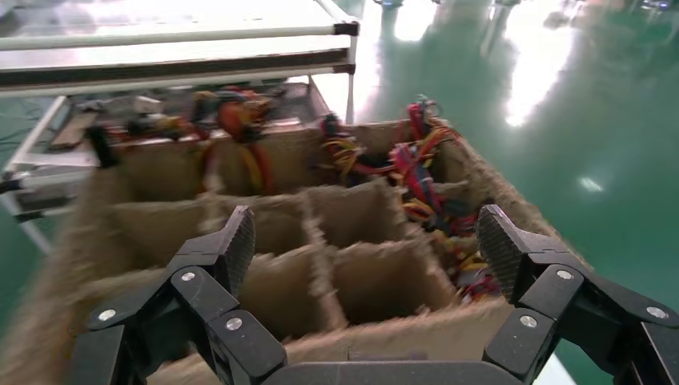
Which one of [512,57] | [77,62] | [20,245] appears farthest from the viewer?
[512,57]

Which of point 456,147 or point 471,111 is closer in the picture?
point 456,147

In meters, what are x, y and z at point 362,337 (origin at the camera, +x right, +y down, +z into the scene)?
(0.013, 0.090, 0.224)

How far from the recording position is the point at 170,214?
32.2 centimetres

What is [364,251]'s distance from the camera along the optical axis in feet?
1.014

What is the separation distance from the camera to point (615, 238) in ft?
5.243

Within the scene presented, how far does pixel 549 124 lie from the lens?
2.318 meters

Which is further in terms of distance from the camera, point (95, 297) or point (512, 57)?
point (512, 57)

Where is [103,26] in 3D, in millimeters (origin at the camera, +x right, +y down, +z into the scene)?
(-769, -546, 1114)

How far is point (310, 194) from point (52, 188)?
1139 mm

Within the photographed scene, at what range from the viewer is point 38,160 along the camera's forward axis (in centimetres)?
116.0

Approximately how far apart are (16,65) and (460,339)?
3.776 feet

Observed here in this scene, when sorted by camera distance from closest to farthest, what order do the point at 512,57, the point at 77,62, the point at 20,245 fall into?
the point at 77,62
the point at 20,245
the point at 512,57

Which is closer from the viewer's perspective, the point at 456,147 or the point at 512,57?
the point at 456,147

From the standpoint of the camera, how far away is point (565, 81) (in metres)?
2.839

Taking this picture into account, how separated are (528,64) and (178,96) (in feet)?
9.507

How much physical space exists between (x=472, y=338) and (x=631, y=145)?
260.3 cm

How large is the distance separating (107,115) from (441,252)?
5.160 ft

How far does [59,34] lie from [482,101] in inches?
94.37

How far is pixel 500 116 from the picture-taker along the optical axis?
237.8 cm

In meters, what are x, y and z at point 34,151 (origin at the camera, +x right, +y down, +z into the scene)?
(-1.067, -0.154, 1.201)

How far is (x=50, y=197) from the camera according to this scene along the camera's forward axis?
3.578ft

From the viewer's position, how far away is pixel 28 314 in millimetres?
224
